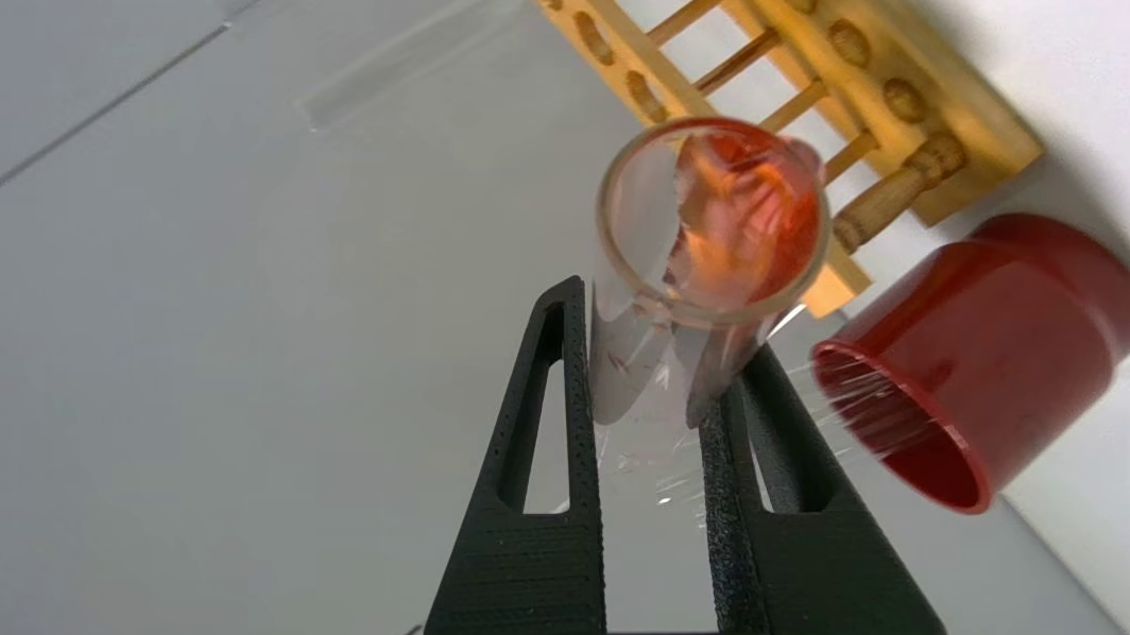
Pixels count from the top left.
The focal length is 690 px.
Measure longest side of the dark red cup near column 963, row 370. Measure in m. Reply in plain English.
The estimated length of the dark red cup near column 963, row 370 is 0.114 m.
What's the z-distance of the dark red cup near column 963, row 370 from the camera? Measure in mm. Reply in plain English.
The depth of the dark red cup near column 963, row 370 is 225 mm.
